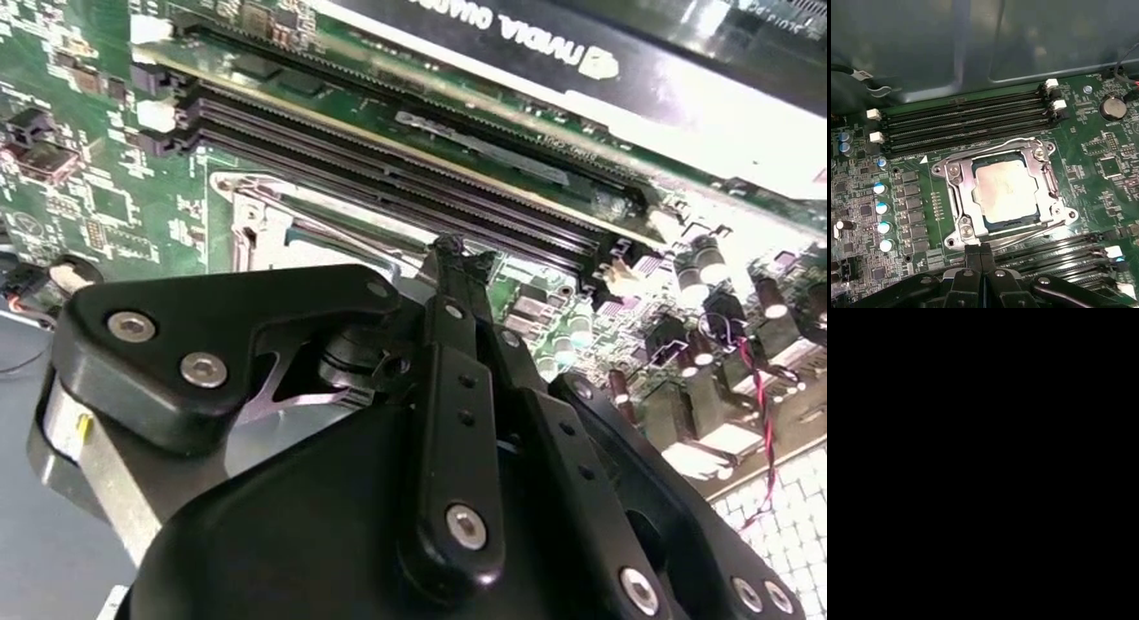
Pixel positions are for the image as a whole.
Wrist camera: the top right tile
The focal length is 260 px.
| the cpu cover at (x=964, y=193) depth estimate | 7.5 inches |
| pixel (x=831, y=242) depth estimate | 6.8 inches |
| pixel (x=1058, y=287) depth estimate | 4.1 inches |
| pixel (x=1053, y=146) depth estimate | 8.5 inches |
